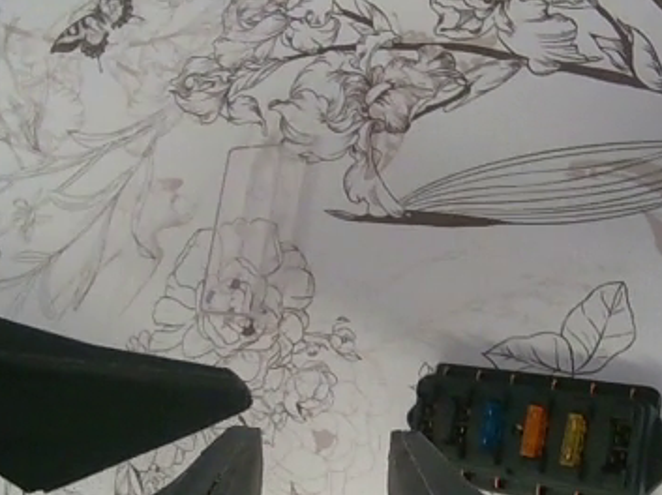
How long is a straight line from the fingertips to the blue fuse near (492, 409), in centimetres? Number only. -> 15.5
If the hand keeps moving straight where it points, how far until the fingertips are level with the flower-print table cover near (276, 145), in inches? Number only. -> 10.8
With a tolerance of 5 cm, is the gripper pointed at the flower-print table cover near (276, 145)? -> No.
